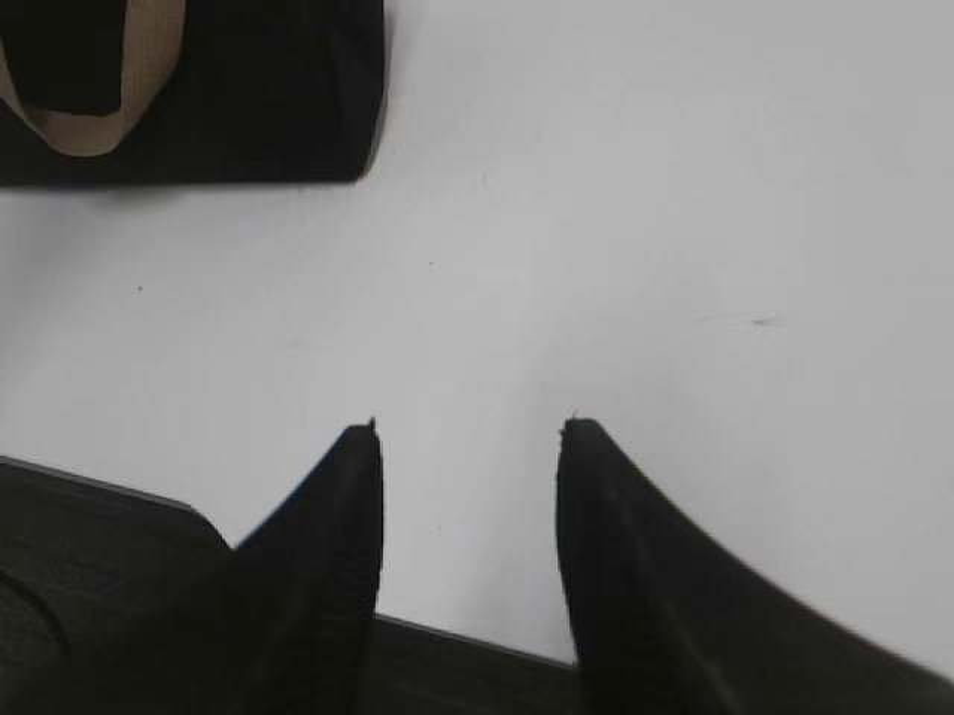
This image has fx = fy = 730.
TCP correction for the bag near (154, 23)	Left: 5 inches; up: 2 inches.
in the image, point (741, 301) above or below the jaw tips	Above.
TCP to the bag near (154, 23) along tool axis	10 inches.
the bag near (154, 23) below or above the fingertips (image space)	Above.
